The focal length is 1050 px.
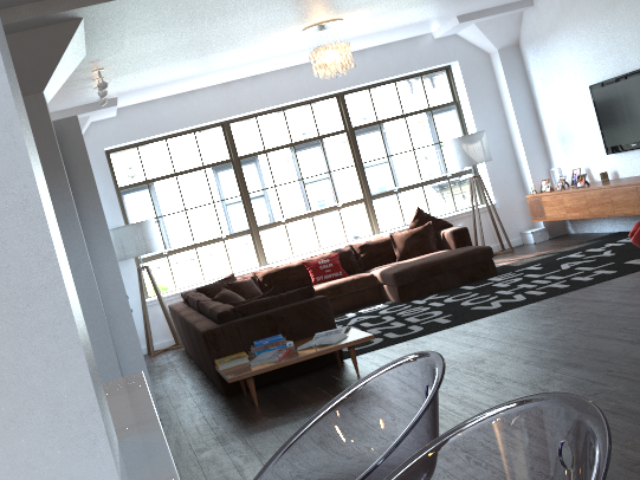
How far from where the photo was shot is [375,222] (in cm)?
1378

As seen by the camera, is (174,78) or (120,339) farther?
(174,78)

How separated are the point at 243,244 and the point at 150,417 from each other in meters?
10.4

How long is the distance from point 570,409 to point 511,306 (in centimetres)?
759

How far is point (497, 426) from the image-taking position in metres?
1.56

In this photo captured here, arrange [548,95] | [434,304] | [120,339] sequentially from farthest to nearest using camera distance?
[548,95] → [434,304] → [120,339]

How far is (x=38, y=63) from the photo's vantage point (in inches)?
281

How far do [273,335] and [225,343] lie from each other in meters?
0.39

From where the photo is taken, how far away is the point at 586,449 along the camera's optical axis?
1.37m

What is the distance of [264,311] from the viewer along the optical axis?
27.8 feet

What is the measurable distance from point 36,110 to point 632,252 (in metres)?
5.90

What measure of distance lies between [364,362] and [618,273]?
254 centimetres

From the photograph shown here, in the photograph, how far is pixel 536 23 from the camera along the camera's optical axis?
1292cm

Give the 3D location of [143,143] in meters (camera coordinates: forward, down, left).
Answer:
(13.23, -1.22, 2.22)

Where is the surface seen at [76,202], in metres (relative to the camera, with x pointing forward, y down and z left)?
(7.98, -0.28, 1.85)

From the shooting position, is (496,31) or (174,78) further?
(496,31)

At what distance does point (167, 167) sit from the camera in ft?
43.7

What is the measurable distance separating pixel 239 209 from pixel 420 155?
2.53 m

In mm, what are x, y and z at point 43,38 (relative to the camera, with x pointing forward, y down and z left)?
(7003, -1348, 1849)

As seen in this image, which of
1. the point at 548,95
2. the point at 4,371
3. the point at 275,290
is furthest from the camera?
the point at 548,95

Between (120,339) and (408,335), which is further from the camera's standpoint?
(408,335)

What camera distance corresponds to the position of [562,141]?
13.1m

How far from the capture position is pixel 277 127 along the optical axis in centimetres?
1360
